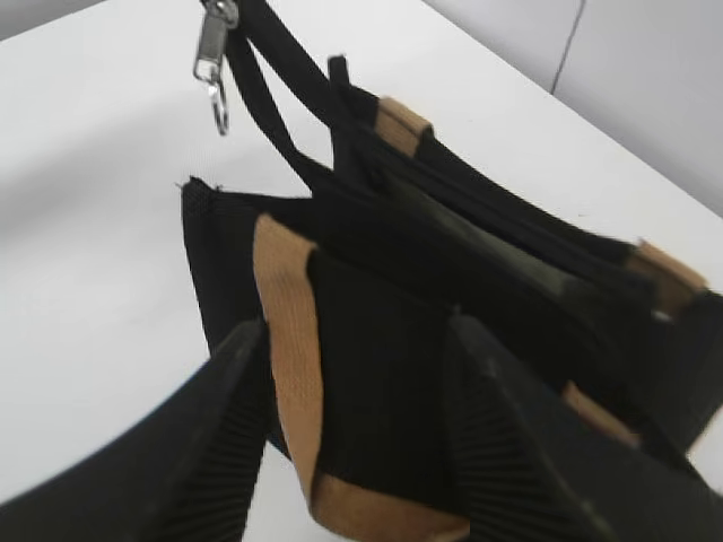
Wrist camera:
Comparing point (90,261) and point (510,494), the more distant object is point (90,261).
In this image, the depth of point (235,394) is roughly 9.0 centimetres.
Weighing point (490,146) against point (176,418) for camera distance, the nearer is point (176,418).
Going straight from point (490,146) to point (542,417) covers 43.1 centimetres.
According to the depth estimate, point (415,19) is 58.6 centimetres from the camera.
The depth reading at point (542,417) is 8.1 centimetres.
